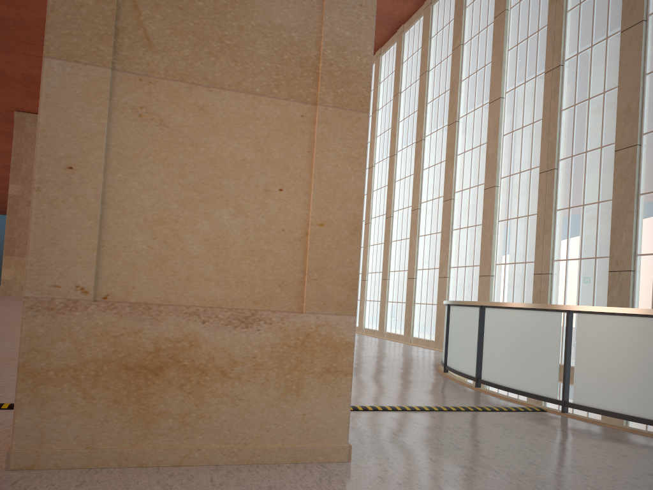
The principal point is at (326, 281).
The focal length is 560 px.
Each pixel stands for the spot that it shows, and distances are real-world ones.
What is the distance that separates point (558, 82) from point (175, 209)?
17.6 m

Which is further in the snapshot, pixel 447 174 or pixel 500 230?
pixel 447 174

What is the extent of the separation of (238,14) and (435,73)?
80.7 ft

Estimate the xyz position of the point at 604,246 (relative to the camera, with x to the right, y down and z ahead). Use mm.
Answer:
(8219, -1045, 16663)

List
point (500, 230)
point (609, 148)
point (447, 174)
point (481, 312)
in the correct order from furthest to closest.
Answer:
point (447, 174), point (500, 230), point (609, 148), point (481, 312)

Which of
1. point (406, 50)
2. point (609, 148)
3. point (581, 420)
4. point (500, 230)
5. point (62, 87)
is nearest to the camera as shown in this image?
point (62, 87)

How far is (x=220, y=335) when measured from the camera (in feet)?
17.3

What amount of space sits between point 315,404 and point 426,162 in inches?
952

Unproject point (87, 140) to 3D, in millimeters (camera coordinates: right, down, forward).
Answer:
(-2099, -1244, 4947)

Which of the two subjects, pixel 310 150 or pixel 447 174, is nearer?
pixel 310 150

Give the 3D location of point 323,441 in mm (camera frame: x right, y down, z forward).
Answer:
(-28, 1572, 5576)

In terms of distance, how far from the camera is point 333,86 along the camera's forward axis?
564 cm

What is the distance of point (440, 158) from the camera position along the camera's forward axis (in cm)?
2664

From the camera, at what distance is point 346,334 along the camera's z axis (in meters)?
5.66

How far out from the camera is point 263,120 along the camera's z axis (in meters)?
5.45

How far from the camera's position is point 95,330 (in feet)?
16.3

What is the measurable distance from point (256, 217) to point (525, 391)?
6.68 m

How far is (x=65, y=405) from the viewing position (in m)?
4.88

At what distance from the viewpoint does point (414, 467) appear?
5.59 meters

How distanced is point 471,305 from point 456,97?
16.3m

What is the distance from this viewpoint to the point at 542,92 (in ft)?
65.3

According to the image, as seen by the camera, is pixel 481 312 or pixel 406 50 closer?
pixel 481 312

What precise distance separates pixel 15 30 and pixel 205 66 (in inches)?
1509
